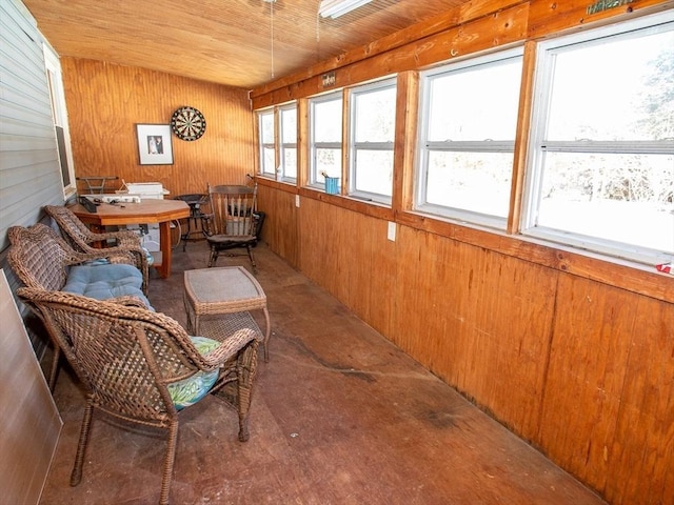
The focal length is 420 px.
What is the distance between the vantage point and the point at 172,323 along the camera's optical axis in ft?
4.57

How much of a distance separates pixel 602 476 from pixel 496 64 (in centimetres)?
195

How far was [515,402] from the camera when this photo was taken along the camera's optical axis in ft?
6.77

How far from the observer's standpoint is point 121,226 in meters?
4.80

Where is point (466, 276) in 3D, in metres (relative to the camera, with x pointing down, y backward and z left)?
(0.13, -2.30, -0.71)

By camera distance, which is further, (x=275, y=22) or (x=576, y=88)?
(x=275, y=22)

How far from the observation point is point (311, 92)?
4.07 m

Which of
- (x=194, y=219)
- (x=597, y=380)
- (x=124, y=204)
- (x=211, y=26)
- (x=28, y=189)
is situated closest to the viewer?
(x=597, y=380)

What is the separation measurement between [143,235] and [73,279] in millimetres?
2355

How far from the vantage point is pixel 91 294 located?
242 centimetres

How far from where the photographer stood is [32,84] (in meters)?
3.18

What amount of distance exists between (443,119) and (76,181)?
478 centimetres

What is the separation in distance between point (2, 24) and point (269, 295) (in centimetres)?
263

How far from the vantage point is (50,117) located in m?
3.80

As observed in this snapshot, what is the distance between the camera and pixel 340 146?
3.76 meters

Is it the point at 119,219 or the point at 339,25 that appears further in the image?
the point at 119,219

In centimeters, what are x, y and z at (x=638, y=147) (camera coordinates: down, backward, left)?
(-39, -155, -111)

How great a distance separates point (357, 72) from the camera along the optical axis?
323cm

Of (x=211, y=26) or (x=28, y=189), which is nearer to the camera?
(x=28, y=189)

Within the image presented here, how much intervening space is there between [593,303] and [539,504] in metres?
0.83

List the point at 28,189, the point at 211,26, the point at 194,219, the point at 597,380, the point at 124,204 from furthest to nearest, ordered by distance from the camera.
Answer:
the point at 194,219 > the point at 124,204 > the point at 211,26 > the point at 28,189 > the point at 597,380

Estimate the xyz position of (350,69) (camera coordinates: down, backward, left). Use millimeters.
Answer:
(-1448, -3326, -104)

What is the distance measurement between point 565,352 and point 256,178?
195 inches
